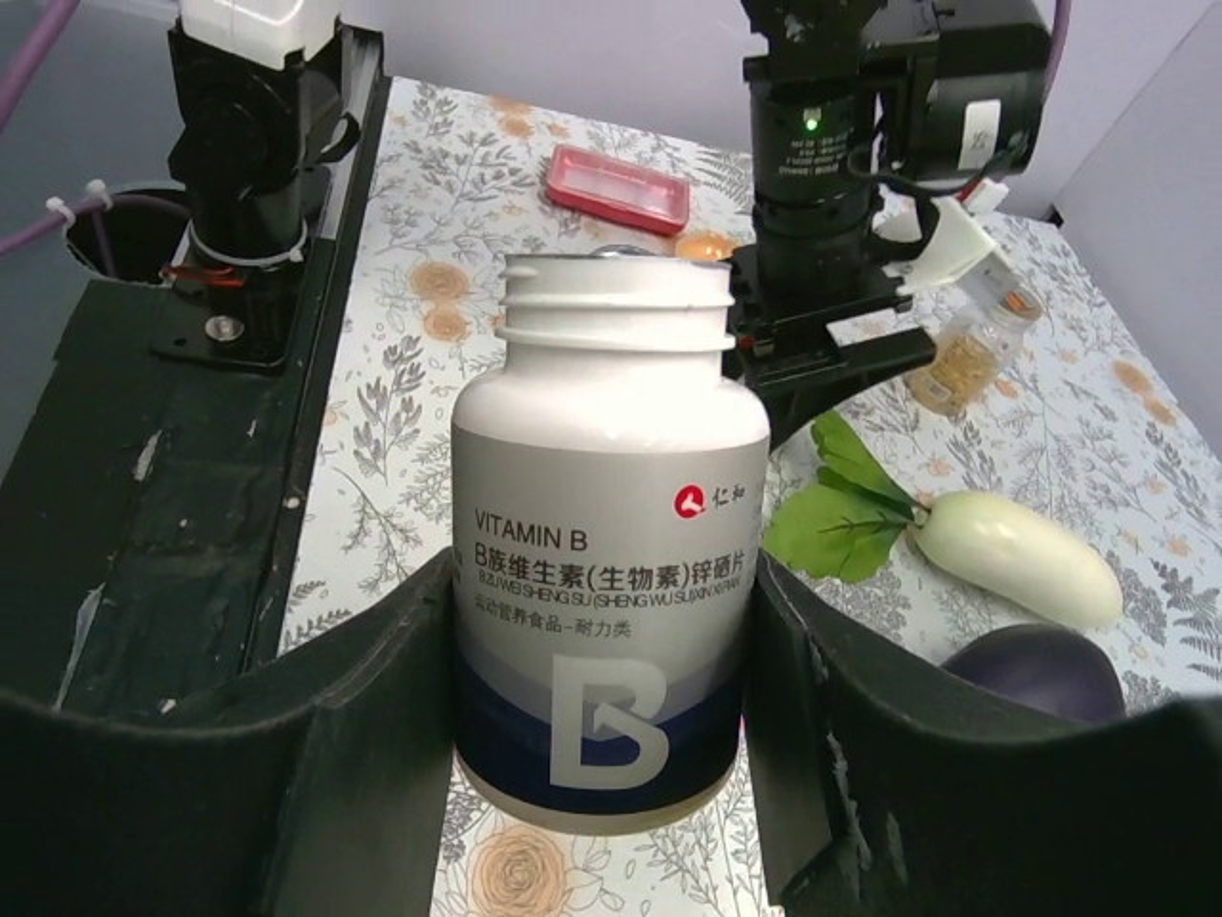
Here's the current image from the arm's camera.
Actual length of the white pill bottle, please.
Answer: approximately 8.4 cm
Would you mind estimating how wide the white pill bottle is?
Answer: approximately 4.5 cm
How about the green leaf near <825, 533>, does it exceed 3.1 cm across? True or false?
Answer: true
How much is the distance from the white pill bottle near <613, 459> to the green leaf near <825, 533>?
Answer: approximately 37.2 cm
